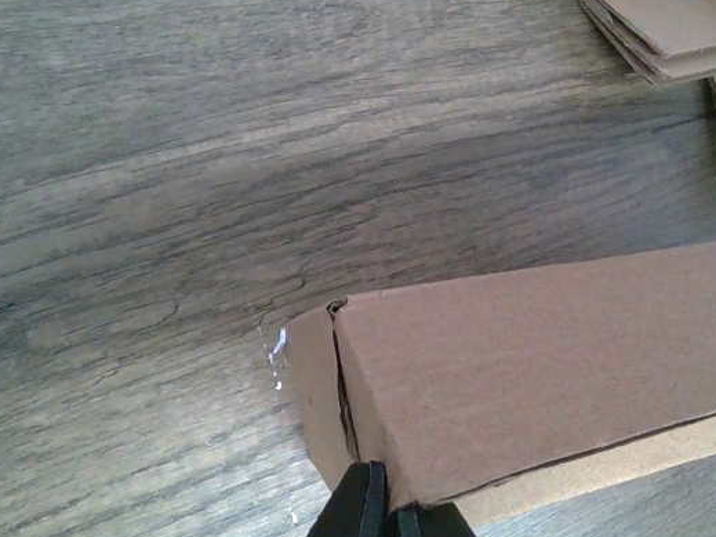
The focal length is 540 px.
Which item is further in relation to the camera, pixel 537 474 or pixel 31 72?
pixel 31 72

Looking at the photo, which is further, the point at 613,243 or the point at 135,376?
the point at 613,243

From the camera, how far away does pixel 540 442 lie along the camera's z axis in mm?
82

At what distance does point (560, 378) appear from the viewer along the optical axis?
94 mm

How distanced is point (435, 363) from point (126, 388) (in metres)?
0.127

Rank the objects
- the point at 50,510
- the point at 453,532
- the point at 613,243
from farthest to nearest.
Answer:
the point at 613,243 > the point at 50,510 > the point at 453,532

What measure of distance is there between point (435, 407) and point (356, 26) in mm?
177

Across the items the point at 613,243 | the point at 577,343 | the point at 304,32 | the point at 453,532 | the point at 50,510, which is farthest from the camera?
the point at 613,243

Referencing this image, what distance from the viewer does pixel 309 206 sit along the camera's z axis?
0.205m

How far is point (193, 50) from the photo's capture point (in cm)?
20.3

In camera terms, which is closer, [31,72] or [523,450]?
[523,450]

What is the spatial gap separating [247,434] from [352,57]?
14.8cm

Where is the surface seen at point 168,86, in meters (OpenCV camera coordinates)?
(-0.067, -0.065, 0.199)

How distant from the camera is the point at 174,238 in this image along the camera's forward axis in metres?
0.193

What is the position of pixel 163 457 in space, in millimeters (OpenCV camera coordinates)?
(-66, 64, 183)

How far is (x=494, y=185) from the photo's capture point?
0.734 ft

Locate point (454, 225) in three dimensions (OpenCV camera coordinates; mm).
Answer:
(39, -17, 217)

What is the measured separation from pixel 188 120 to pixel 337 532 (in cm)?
16.9

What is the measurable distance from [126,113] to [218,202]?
0.043 m

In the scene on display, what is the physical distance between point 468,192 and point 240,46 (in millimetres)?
103

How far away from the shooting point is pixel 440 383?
94mm

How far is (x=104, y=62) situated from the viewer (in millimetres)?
195

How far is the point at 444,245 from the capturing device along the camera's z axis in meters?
0.215
